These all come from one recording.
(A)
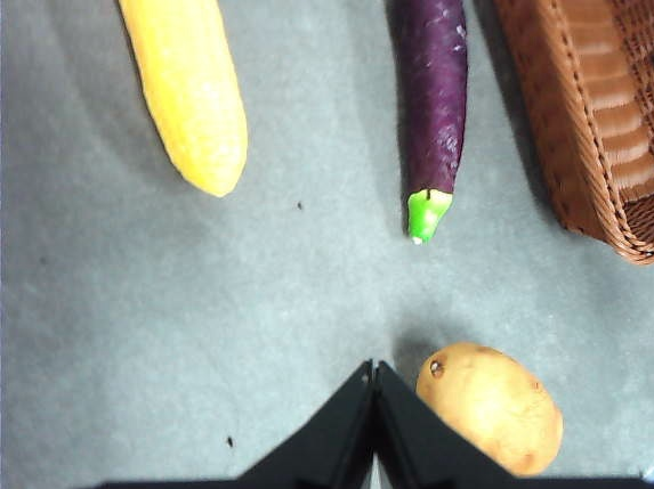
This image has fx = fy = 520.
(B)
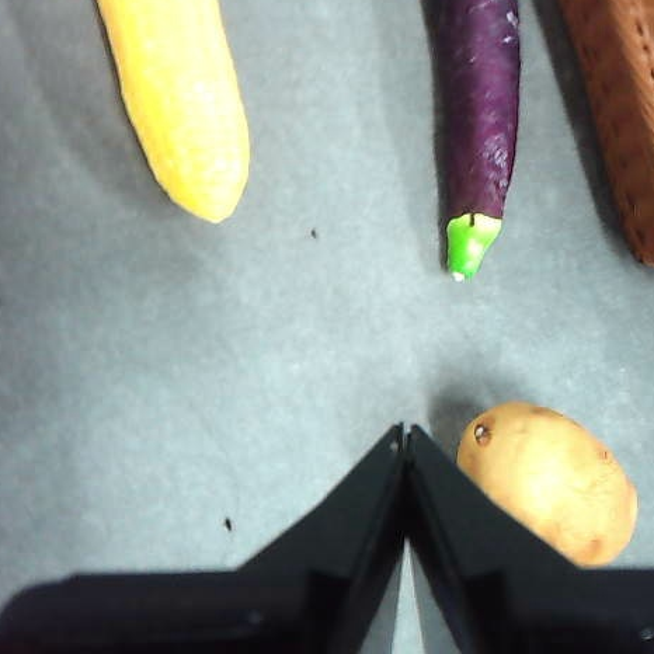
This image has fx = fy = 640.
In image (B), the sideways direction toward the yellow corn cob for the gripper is left.
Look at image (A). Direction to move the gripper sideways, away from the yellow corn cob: right.
